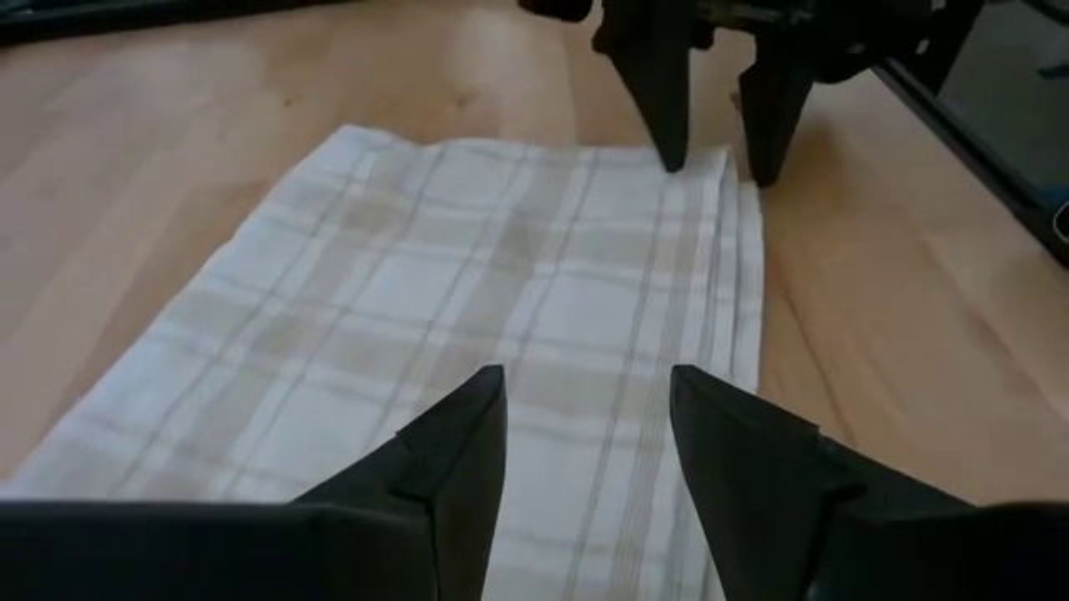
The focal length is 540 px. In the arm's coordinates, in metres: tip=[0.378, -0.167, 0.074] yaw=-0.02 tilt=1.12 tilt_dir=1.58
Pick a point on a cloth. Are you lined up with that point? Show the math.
Cloth: pixel (428, 261)
Where the gripper would land if it went straight down: (591, 548)
Error right in the picture ≈ -0.070 m
Error up in the picture ≈ 0.136 m
Picture right, in the arm's axes = (cos(yaw), sin(yaw)) = (cos(-0.02), sin(-0.02)) = (1.000, -0.020)
Picture up, in the arm's axes = (-sin(yaw), cos(yaw)) = (0.020, 1.000)
Move = error right × picture right + error up × picture up = -0.070 × (1.000, -0.020) + 0.136 × (0.020, 1.000) = (-0.067, 0.137) m
New position = tip + move = (0.378, -0.167) + (-0.067, 0.137) = (0.311, -0.030) m
Distance to move = √((-0.067)² + 0.137²) = 0.153 m
Lined up (within 0.02 m)? 0.153 ≥ 0.02, so no
